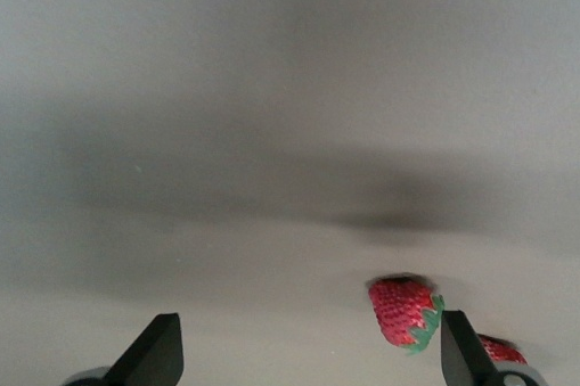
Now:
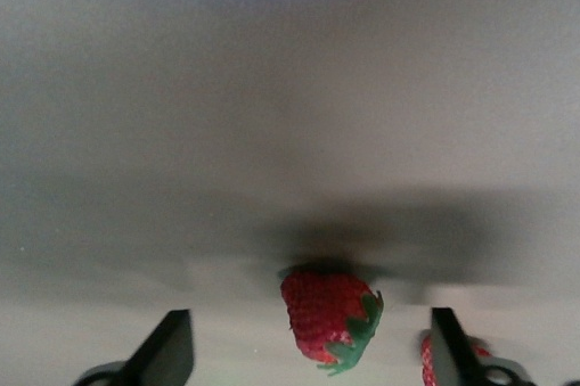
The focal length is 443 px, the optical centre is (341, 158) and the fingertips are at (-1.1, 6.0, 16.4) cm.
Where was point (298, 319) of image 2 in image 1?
[385, 311]
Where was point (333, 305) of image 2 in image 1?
[412, 301]
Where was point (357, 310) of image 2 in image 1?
[430, 304]
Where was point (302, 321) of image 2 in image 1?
[389, 313]
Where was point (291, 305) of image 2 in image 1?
[378, 303]
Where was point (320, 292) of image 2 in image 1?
[402, 292]
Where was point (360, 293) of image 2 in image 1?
[428, 296]
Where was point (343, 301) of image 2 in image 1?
[420, 298]
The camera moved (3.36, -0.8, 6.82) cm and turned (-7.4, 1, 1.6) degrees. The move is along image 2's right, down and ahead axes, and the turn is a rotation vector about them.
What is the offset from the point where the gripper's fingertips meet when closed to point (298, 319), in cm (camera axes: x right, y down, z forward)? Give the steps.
In image 1: (385, 311)
Lens distortion: small
Without the rotation = (385, 311) rotated by (7.4, -1, -1.6) degrees = (379, 248)
Parallax in x = 379 − 298 = 81 px
Pixels from centre = 379 − 341 = 38 px
Depth = (focal length × move right − pixels from centre × move ahead) ÷ parallax = (443 × 3.36 − 38 × 6.82) ÷ 81 = (1488.48 − 259.16) ÷ 81 = 1229.32 ÷ 81 = 15.2 cm
Right of the camera = (x − centre x) × depth ÷ focal length = (298 − 341) × 15.2 ÷ 443 = -1.5 cm
Down from the camera = (y − centre y) × depth ÷ focal length = (319 − 158) × 15.2 ÷ 443 = 5.5 cm
Offset = (right, down, depth) − fingertips = (-1.5, 5.5, 15.2) − (-1.1, 6.0, 16.4) = (-0.4, -0.5, -1.2) cm
Between the fingers? yes
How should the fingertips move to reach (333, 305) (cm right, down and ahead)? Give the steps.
In image 1: (412, 301)
Lens distortion: small
Without the rotation = (412, 301) rotated by (7.4, -1, -1.6) degrees = (405, 238)
Parallax in x = 405 − 333 = 72 px
Pixels from centre = 405 − 341 = 64 px
Depth = (focal length × move right − pixels from centre × move ahead) ÷ parallax = (443 × 3.36 − 64 × 6.82) ÷ 72 = (1488.48 − 436.48) ÷ 72 = 1052 ÷ 72 = 14.6 cm
Right of the camera = (x − centre x) × depth ÷ focal length = (333 − 341) × 14.6 ÷ 443 = -0.3 cm
Down from the camera = (y − centre y) × depth ÷ focal length = (305 − 158) × 14.6 ÷ 443 = 4.8 cm
Offset = (right, down, depth) − fingertips = (-0.3, 4.8, 14.6) − (-1.1, 6.0, 16.4) = (0.8, -1.2, -1.8) cm
Between the fingers? maybe
